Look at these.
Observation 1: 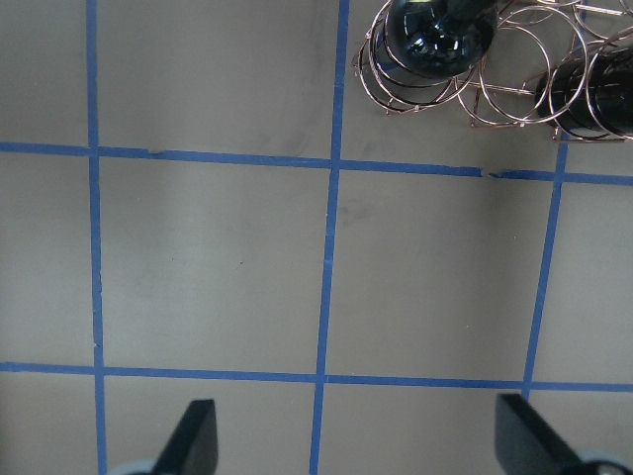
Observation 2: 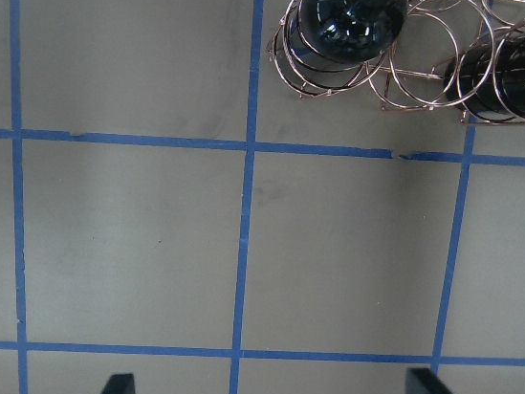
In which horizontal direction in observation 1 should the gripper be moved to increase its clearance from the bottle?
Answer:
Left.
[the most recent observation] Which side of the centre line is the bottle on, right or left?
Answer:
Right.
